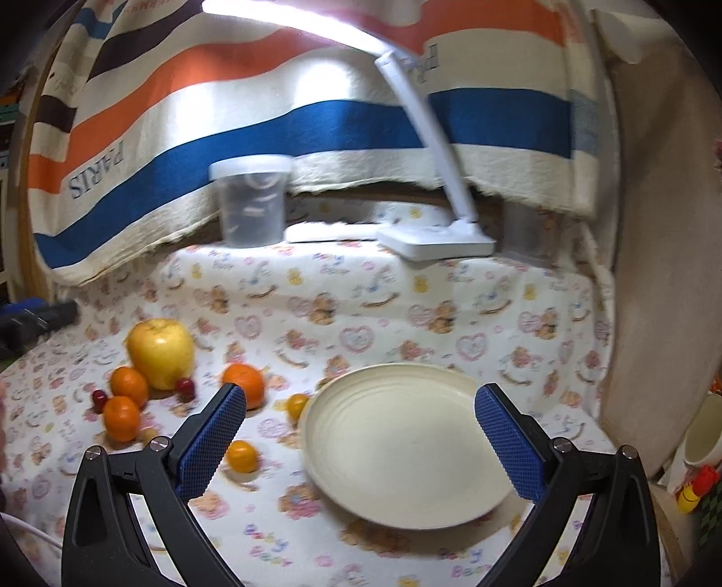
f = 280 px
Comparing the spot at pixel <376, 542> and the spot at pixel <559, 405>, the more distant object is the spot at pixel <559, 405>.
The distance from the camera to the spot at pixel <373, 529> is 15 cm.
Along the optical axis, the spot at pixel <178, 245> is offset behind the spot at pixel <275, 415> by 5 cm.
The camera sees the spot at pixel <543, 276> at a depth of 27 cm.
The spot at pixel <348, 375> lies at roughly 28 cm from the camera.
distance from the spot at pixel <178, 245> to the spot at pixel <559, 405> is roughly 55 cm
